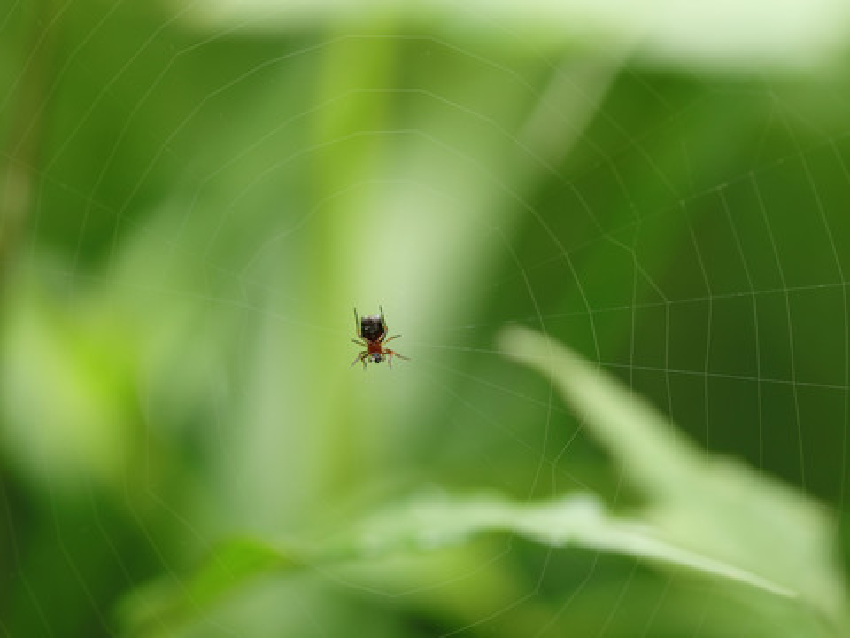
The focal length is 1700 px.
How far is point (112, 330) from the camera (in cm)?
26.8
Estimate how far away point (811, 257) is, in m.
0.287
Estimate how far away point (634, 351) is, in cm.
27.7
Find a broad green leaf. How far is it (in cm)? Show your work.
Pixel: (700, 484)
Edge pixels: (505, 332), (845, 608)
Span in the image = sqrt((845 - 505)**2 + (608 - 332)**2) = 438 px
Real span ~ 5.5 cm
Distance from the camera = focal length * real span / span in the image = 1700 * 5.5 / 438 = 21.3 cm
